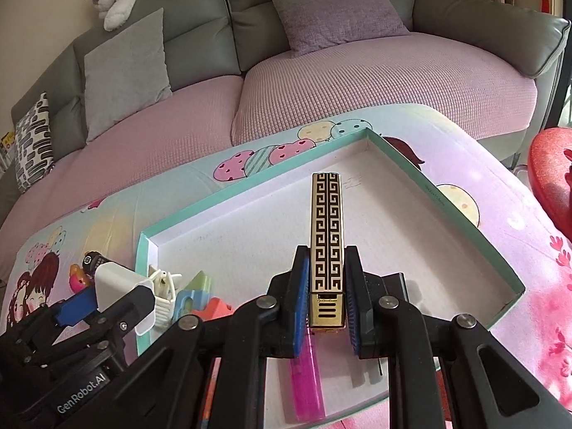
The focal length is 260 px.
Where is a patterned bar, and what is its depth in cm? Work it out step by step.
Pixel: (327, 225)
Endpoints: (310, 250), (343, 250)
Apparent size = 343 - 310 = 33 px
True size ≈ 1.5 cm
Depth = focal length * true size / apparent size = 260 * 1.5 / 33 = 11.8 cm
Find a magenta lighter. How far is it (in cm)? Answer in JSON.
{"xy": [306, 388], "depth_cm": 13.3}
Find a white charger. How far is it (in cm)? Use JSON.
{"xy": [113, 284], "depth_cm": 12.1}
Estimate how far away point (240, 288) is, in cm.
20.4
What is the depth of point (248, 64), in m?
0.831
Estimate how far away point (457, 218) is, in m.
0.188
